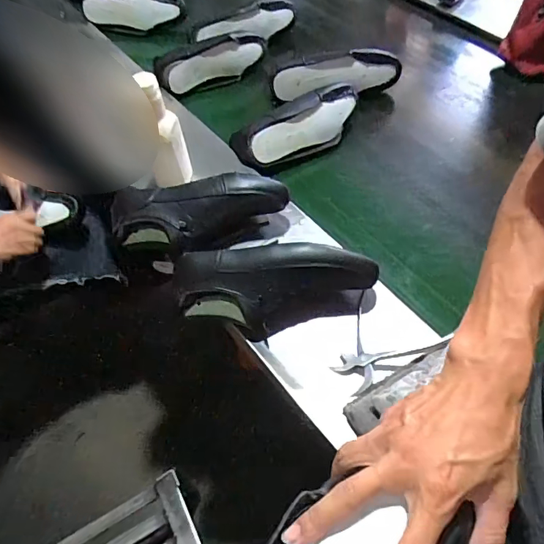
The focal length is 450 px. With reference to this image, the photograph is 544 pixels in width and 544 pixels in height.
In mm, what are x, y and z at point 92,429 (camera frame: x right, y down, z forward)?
(-525, 464, 1376)

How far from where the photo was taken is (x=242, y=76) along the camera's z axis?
110.7 centimetres

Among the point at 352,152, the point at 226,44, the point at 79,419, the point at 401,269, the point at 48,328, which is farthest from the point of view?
the point at 79,419

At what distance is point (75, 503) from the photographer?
1357 mm

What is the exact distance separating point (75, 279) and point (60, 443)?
1.988 ft

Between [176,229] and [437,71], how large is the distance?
0.85m

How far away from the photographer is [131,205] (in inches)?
28.65

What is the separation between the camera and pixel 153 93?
700 mm

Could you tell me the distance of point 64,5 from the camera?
4.302ft

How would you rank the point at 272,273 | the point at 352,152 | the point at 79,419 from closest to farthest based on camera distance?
the point at 272,273
the point at 352,152
the point at 79,419

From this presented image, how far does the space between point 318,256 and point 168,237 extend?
24.6cm

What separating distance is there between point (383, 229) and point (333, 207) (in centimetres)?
10.2

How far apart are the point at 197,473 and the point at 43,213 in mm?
718

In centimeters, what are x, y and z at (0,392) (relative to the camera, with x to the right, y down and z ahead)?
(-72.6, 32.4, 127.4)

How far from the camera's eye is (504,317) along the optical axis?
33.2cm

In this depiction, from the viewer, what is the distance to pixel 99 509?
1.37m

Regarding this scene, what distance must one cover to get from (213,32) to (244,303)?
2.400 feet

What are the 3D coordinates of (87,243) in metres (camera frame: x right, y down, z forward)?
(-0.399, -0.063, 1.019)

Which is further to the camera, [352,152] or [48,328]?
[48,328]

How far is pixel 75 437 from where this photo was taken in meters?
1.37

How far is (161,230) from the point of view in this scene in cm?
71.8

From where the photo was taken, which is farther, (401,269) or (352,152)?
(352,152)
